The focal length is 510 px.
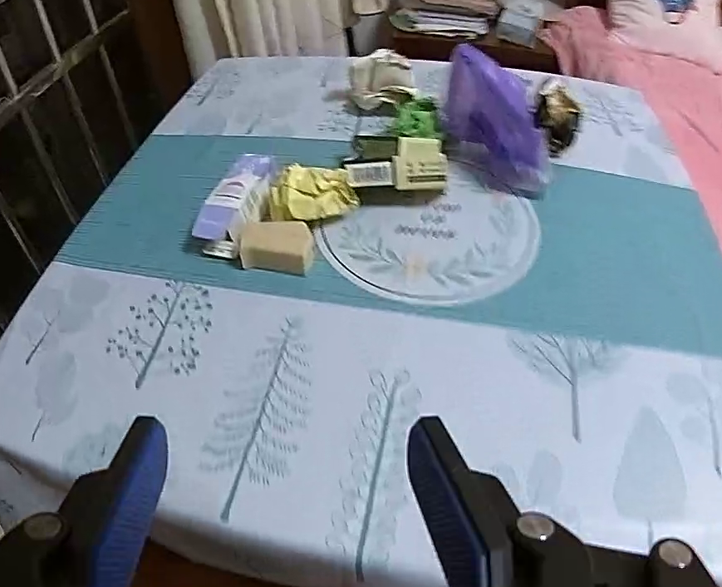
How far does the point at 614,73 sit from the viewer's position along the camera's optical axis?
954 mm

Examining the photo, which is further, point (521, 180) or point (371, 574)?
point (521, 180)

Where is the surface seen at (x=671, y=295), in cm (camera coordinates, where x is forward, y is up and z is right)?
(38.0, -0.2, 27.0)

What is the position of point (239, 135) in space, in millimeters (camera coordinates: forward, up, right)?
(558, 184, -137)

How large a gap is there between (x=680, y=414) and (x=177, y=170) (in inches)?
20.81

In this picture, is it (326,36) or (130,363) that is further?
(326,36)

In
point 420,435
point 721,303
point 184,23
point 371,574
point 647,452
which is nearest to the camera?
point 420,435

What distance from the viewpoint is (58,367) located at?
0.351 meters

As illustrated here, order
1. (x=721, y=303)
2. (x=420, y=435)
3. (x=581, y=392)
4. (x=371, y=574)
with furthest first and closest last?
(x=721, y=303) → (x=581, y=392) → (x=371, y=574) → (x=420, y=435)

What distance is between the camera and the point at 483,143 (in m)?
0.498

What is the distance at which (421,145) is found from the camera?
47.9 cm

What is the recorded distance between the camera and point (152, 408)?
329 millimetres

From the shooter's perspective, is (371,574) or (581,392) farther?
(581,392)

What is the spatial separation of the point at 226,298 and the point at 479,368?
0.202 m

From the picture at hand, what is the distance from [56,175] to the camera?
0.715m

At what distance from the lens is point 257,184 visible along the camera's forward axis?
1.443 feet

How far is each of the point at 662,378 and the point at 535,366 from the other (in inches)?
4.15

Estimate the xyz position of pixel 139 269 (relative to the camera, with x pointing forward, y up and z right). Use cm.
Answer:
(42.1, 2.1, -19.5)

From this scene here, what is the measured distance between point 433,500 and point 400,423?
0.224 m

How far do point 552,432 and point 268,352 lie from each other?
0.677ft

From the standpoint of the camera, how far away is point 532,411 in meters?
0.321

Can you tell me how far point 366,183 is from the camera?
1.429 feet

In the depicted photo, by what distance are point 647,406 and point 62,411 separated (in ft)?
1.402
